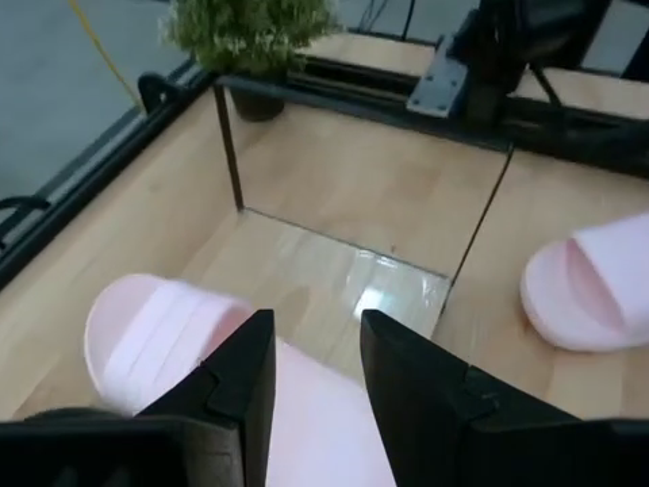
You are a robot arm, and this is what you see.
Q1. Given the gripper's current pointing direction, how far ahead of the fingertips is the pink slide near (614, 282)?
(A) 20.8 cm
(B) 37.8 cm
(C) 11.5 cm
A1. (A)

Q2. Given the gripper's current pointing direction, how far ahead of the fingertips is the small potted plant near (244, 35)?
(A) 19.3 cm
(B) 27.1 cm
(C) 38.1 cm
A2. (C)

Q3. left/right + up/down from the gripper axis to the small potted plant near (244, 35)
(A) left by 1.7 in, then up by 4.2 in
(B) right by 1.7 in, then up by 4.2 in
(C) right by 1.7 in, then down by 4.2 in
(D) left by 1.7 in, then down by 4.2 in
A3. (A)

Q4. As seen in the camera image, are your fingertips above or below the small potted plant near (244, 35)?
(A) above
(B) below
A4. (B)

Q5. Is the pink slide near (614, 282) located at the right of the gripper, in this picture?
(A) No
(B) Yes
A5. (B)

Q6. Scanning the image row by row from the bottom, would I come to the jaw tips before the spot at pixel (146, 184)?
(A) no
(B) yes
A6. (B)

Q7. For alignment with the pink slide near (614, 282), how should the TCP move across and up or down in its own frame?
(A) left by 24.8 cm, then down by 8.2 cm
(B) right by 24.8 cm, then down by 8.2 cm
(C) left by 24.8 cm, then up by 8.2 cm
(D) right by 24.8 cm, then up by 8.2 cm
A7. (B)

